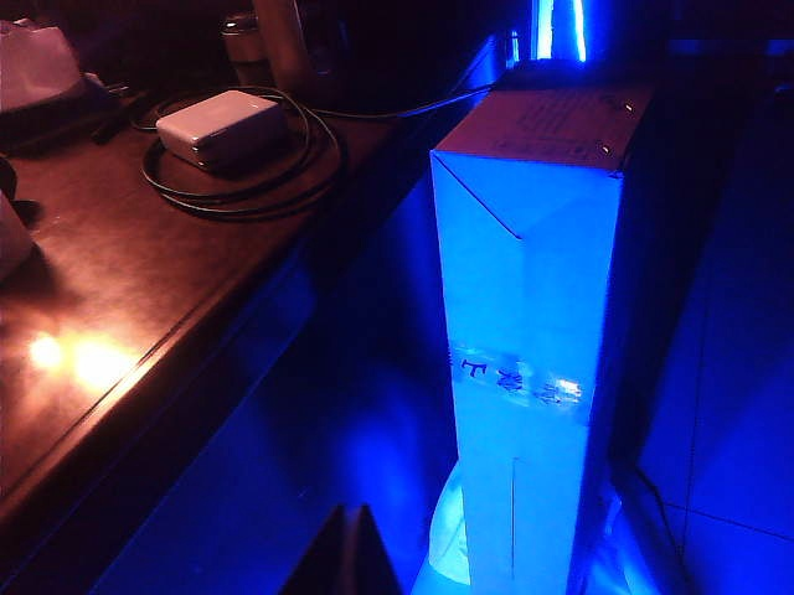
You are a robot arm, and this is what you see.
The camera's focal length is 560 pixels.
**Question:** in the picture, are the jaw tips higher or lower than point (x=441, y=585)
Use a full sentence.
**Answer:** In the picture, the jaw tips appear higher than point (x=441, y=585).

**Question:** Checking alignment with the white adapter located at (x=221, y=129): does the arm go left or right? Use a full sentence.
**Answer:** To reach the white adapter located at (x=221, y=129), the hand has to go left.

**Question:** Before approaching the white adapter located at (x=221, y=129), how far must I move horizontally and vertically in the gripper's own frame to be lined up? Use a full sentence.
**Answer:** The gripper should go 5.4 in to the left and 1.4 in down.

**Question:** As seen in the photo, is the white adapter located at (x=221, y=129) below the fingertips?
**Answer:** No.

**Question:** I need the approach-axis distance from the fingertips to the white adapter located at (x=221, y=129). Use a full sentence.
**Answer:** The approach-axis offset between the TCP and the white adapter located at (x=221, y=129) is 14.3 in.

